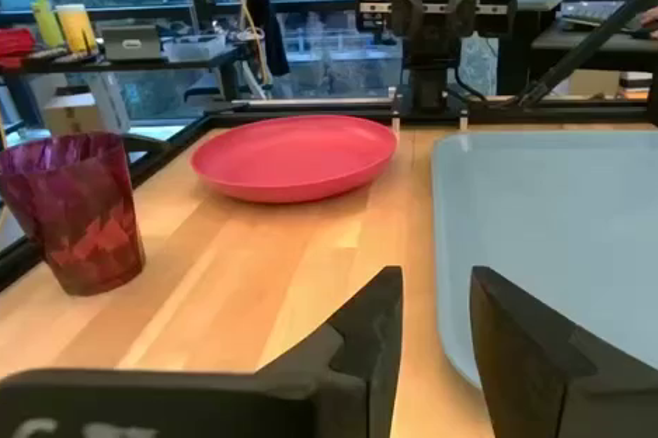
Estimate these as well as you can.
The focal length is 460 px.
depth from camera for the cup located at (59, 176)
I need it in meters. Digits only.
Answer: 0.320
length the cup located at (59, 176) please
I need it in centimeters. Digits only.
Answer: 13.5
